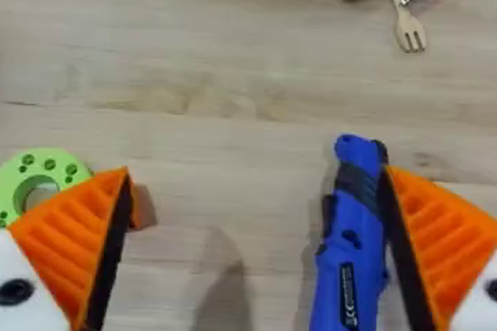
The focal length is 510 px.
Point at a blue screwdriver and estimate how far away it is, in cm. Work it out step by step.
Location: (351, 272)
Edges: (317, 269), (387, 276)
Size in pixels = sqrt((387 - 317)^2 + (276 - 269)^2) = 70 px
Real size ≈ 5.1 cm
Depth = focal length * real size / size in pixels = 510 * 5.1 / 70 = 37.2 cm
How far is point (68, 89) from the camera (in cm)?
47.2
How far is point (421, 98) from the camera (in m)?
0.464
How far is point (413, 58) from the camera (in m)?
0.482
